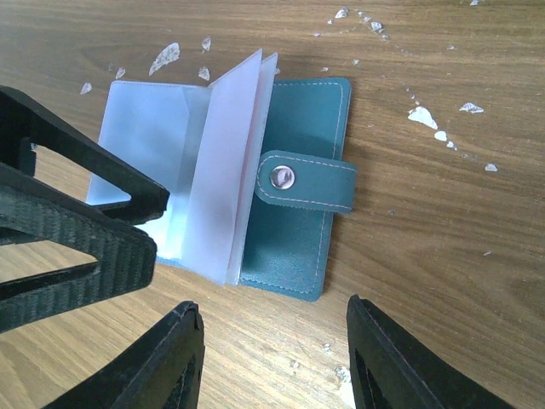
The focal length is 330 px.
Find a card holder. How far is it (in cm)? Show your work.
Position in the image: (235, 229)
Edge pixels: (206, 276), (245, 61)
Apparent size = sqrt((245 - 206)^2 + (276 - 61)^2) = 219 px
Actual size: about 9.3 cm
Distance = focal length * actual size / apparent size = 330 * 9.3 / 219 = 14.0 cm
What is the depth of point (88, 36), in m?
0.250
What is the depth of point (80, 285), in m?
0.090
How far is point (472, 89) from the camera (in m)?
0.140
